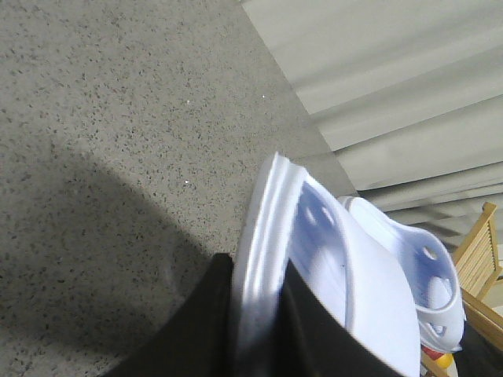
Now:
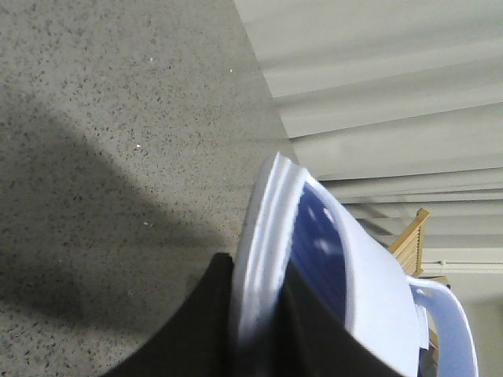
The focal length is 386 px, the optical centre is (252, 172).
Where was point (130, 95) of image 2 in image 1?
[173, 137]
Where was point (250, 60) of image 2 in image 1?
[281, 83]
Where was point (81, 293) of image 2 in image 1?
[153, 324]
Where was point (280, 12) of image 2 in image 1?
[304, 33]
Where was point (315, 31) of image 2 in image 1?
[341, 43]
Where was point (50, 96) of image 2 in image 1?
[106, 151]
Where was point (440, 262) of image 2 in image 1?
out of view
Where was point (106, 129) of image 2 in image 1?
[156, 171]
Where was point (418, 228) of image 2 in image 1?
[487, 224]
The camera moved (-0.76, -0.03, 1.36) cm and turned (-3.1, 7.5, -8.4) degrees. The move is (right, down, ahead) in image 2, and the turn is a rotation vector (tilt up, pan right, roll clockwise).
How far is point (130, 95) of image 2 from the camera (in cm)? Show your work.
Same point in image 1: (173, 137)
Lens distortion: small
With the camera's turn undone = (173, 137) rotated by (3.1, -7.5, 8.4) degrees = (126, 99)
Shift in x = 126 − 130 = -4 px, too small to triangulate
Depth by eye ≈ 29.8 cm
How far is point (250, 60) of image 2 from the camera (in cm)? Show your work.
Same point in image 1: (281, 83)
Lens distortion: small
With the camera's turn undone = (281, 83) rotated by (3.1, -7.5, 8.4) degrees = (245, 63)
Shift in x = 245 − 250 = -5 px, too small to triangulate
Depth by eye ≈ 59.1 cm
